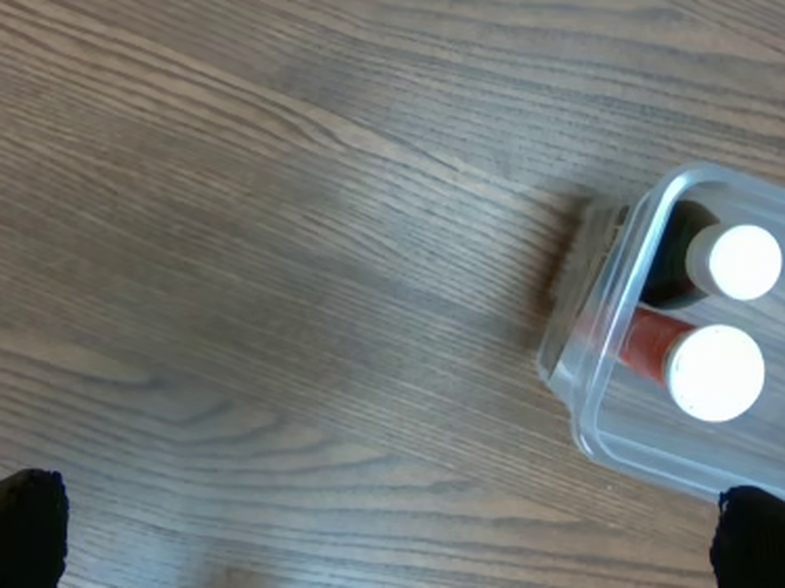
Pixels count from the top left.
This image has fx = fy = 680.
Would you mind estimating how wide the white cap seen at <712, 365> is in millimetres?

Probably around 35 millimeters.

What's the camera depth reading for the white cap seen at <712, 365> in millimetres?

The camera is 237 millimeters from the white cap seen at <712, 365>.

